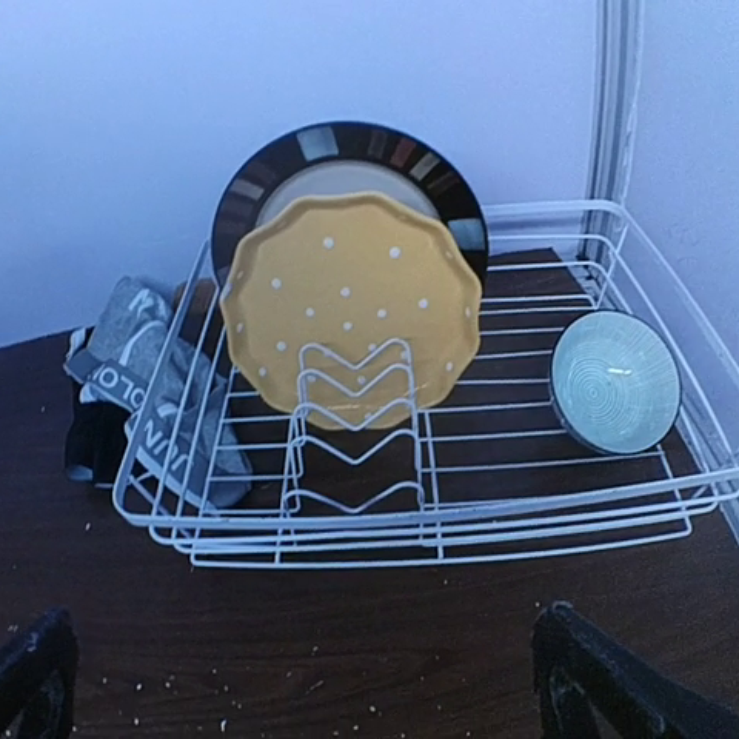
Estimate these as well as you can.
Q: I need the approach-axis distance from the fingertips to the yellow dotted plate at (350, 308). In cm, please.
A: 31.3 centimetres.
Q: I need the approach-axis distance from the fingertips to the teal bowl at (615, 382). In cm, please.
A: 26.2 centimetres.
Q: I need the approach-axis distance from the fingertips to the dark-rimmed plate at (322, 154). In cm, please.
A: 33.5 centimetres.
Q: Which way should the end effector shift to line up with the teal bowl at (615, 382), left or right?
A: Going by the photo, right.
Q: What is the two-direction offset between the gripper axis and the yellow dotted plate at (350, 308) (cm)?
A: It's 3.8 centimetres to the right and 2.8 centimetres down in the gripper's frame.
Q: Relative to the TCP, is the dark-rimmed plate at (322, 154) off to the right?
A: Yes.
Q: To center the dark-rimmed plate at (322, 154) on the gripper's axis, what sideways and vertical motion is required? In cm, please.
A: Aligning the claw with the dark-rimmed plate at (322, 154) in the tool frame takes 1.6 centimetres to the right and 8.6 centimetres up.
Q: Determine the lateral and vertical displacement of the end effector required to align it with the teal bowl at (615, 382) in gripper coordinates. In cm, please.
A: To center the teal bowl at (615, 382) on the tool axis, the gripper moves 24.7 centimetres to the right and 6.7 centimetres down.
